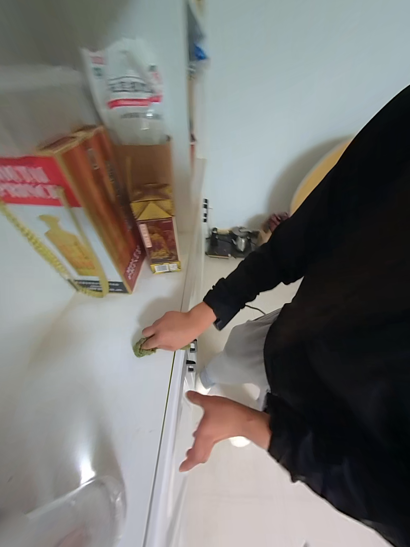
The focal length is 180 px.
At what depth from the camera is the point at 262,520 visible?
774 mm

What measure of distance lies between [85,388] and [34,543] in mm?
196

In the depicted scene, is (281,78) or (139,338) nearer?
(139,338)

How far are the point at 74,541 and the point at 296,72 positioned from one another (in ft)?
6.16

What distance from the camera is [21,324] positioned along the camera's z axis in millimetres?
365

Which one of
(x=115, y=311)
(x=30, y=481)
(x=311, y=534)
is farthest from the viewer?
(x=311, y=534)

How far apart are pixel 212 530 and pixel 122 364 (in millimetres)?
1016

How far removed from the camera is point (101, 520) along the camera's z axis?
0.20m

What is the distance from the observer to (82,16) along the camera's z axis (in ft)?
1.57

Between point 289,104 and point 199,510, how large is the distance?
2.42 m

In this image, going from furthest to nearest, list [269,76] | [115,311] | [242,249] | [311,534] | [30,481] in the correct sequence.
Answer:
1. [242,249]
2. [269,76]
3. [311,534]
4. [115,311]
5. [30,481]

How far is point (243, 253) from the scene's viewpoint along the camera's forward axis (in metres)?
1.78

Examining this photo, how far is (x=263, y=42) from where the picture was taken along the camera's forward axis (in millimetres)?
830

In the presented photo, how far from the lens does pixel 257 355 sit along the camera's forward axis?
1.379ft

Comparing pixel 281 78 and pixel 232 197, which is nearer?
pixel 281 78

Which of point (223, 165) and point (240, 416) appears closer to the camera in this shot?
point (240, 416)

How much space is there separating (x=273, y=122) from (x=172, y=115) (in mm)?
1066

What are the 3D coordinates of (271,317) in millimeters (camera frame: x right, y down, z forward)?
(169, 112, 447)

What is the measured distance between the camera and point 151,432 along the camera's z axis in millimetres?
296

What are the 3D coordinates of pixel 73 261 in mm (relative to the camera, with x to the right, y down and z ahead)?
(-285, -26, 381)

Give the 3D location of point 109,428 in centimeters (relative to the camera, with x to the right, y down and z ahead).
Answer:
(-16.4, 26.8, 30.2)

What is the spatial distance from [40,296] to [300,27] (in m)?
1.57

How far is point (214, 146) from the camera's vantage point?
1.33 meters
